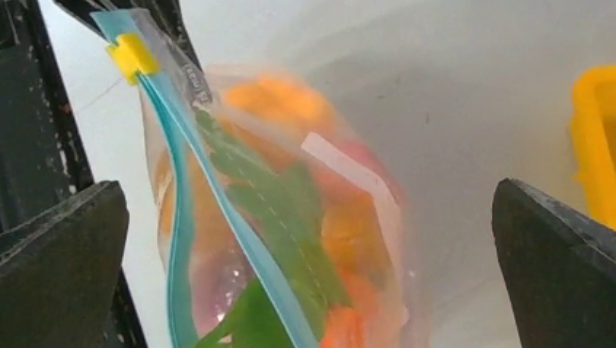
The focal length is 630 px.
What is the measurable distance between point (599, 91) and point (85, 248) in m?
0.375

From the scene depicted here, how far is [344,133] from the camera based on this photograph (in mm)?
455

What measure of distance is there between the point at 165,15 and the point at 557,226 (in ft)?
0.498

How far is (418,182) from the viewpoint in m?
0.451

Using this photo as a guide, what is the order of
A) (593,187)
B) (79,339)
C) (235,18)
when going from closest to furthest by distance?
(79,339)
(593,187)
(235,18)

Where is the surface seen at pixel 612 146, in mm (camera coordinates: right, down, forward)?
(219, -20, 448)

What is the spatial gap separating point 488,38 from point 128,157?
28.9 cm

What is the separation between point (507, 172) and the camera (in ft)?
1.475

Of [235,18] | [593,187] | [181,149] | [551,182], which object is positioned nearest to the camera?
[181,149]

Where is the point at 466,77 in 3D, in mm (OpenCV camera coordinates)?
(120, -73, 469)

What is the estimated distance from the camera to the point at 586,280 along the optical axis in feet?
0.326

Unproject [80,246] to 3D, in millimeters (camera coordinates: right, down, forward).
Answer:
(-43, 14, 120)

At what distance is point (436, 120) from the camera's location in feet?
1.514

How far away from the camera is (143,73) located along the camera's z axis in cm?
19.5

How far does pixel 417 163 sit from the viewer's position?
45.4cm

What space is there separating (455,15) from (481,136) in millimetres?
100

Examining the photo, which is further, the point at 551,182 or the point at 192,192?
the point at 551,182

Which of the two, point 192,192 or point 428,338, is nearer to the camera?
point 192,192

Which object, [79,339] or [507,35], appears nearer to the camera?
[79,339]

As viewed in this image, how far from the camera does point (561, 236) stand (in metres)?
0.108

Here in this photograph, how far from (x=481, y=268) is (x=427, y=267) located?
1.44 inches

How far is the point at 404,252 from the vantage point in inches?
17.20
